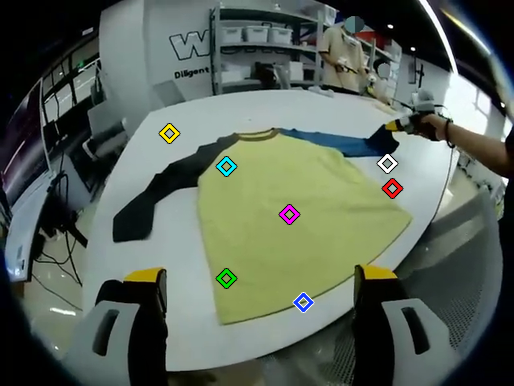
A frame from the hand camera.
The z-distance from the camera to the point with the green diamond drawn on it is 0.190 m.
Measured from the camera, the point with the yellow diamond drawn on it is 0.529 m away.
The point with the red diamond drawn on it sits 0.313 m from the camera.
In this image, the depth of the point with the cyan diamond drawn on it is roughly 0.354 m.
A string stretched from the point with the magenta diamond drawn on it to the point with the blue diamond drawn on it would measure 0.137 m.
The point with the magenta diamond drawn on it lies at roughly 0.264 m from the camera.
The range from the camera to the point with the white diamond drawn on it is 0.390 m.
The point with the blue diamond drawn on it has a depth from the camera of 0.168 m.
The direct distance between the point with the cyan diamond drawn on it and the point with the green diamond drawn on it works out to 0.232 m.
